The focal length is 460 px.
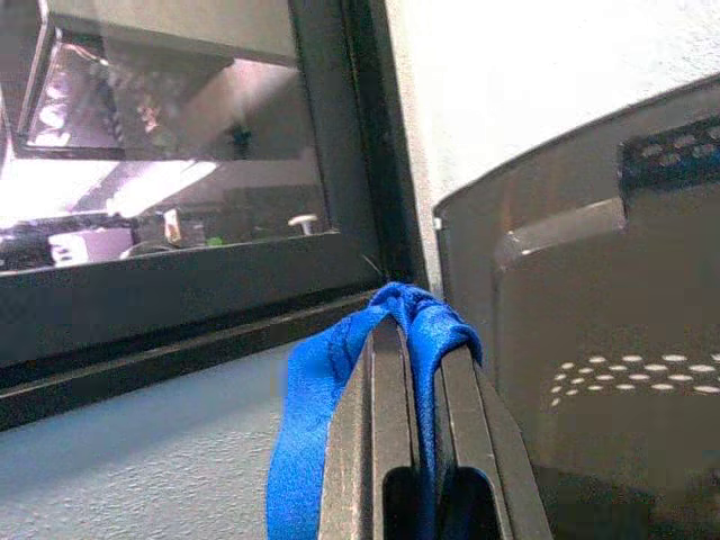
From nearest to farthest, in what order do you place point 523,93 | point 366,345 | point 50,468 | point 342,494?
point 342,494 → point 366,345 → point 50,468 → point 523,93

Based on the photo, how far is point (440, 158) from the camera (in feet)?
2.298

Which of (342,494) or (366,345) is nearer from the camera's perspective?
(342,494)

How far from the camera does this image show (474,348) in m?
0.090

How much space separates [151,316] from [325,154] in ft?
1.051

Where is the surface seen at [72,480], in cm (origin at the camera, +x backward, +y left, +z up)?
(-39.2, 24.8, -18.7)

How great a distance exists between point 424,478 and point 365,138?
2.148ft

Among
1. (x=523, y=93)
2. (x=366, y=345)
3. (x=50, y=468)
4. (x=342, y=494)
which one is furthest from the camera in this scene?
(x=523, y=93)

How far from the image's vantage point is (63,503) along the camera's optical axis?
0.385 metres

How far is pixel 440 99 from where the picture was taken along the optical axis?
685mm

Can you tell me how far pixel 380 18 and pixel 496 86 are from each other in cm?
19.3

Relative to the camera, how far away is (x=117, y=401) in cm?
41.7

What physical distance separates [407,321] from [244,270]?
45.5cm

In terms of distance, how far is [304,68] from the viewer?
64.2cm

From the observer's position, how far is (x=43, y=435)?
1.285 feet

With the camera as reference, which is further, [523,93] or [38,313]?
[523,93]

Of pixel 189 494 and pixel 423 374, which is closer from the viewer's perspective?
pixel 423 374

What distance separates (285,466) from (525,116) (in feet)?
1.965

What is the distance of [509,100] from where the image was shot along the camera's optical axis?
0.613 metres

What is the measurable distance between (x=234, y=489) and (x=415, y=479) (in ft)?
1.527

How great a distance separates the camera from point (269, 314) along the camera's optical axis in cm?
55.1

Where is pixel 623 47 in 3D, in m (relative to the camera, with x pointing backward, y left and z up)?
(-0.511, -0.296, 0.244)

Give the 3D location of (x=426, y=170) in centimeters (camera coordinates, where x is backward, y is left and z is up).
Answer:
(-71.7, -10.5, 14.8)
